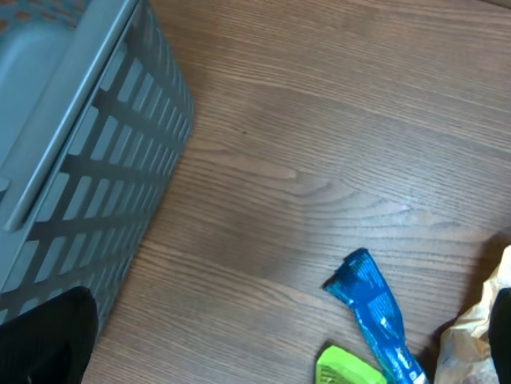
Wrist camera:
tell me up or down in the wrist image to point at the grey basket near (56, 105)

Up

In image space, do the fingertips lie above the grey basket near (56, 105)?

No

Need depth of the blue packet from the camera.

14.9 in

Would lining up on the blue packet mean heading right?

Yes

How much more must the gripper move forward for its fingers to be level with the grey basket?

2.8 in

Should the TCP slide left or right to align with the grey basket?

Left

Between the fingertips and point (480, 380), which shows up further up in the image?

The fingertips

